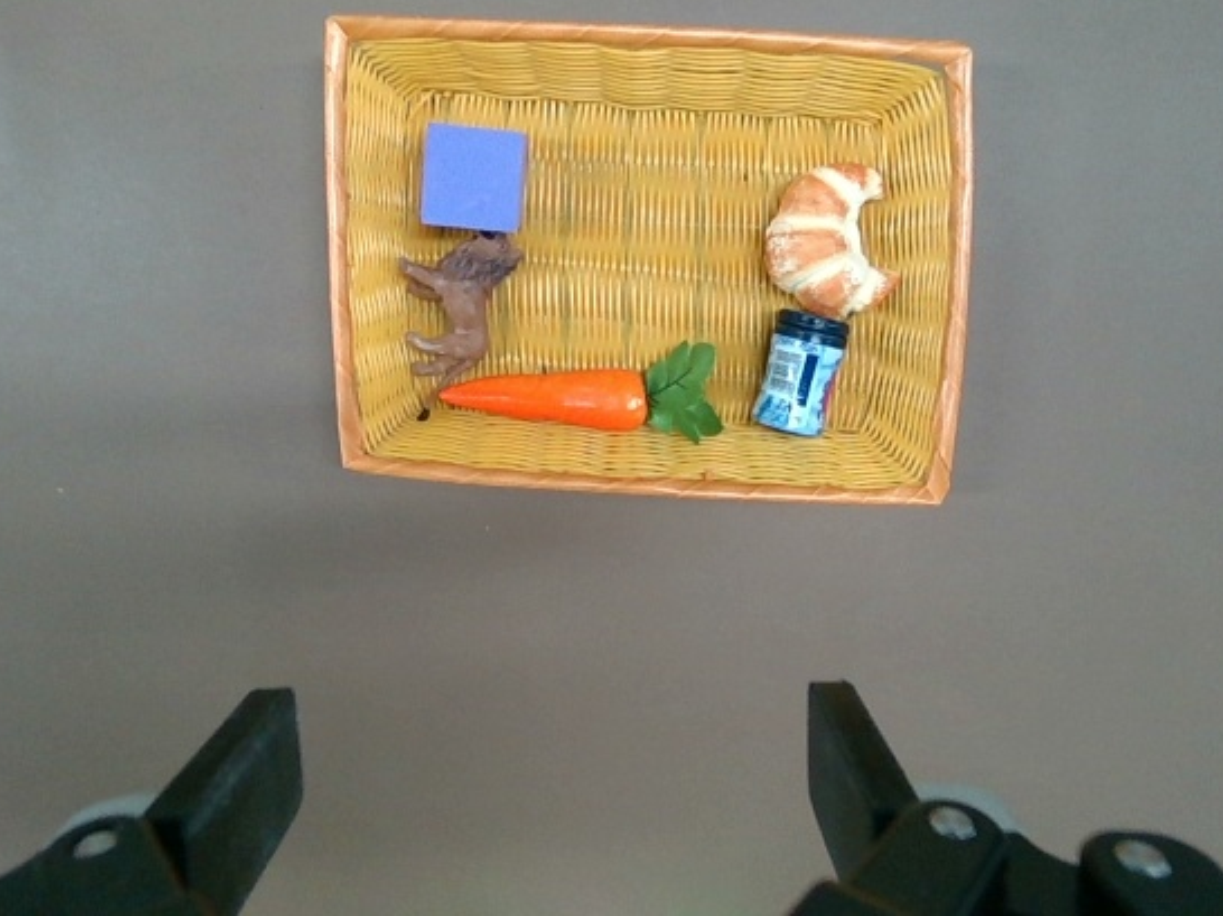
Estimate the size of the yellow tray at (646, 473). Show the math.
Real span ≈ 39.9 cm
Opposite edges: (329, 244), (967, 275)
Apparent span = √((967 - 329)² + (275 - 244)²) = 639 px
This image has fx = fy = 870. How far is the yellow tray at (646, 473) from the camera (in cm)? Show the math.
Distance = focal length · real span / apparent span = 870 · 39.9 / 639 = 54.3 cm
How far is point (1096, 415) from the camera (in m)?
0.60
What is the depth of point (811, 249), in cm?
55.2
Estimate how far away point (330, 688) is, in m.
0.64
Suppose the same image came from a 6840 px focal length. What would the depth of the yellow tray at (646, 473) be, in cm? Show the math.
Distance = focal length · real span / apparent span = 6840 · 39.9 / 639 = 427.1 cm
